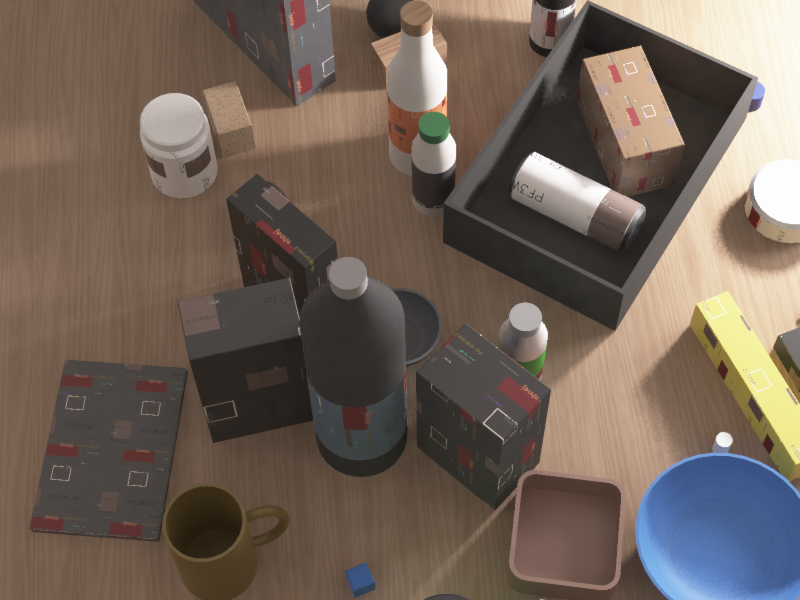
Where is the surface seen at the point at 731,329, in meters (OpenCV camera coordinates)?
(0.320, 0.028, 1.513)

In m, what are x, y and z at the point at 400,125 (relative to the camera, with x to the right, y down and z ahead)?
(0.001, -0.176, 1.584)

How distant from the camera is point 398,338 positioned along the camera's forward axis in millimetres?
1298

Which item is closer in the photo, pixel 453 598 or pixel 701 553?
pixel 453 598

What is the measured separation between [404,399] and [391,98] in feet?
1.06

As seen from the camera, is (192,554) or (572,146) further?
(572,146)

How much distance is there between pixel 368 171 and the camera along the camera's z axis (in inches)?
65.34

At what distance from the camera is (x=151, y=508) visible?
1.47 metres

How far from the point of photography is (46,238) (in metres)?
1.62

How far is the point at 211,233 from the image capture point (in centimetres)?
162.5

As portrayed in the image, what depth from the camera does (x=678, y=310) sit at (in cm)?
157.3

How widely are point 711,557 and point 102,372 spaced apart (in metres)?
0.61

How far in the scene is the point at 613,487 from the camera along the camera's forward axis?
1.45 meters

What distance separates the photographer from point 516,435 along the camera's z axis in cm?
135.8

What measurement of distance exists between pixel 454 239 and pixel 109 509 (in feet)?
1.43

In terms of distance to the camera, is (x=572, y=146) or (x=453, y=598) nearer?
(x=453, y=598)

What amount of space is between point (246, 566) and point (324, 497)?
0.379ft
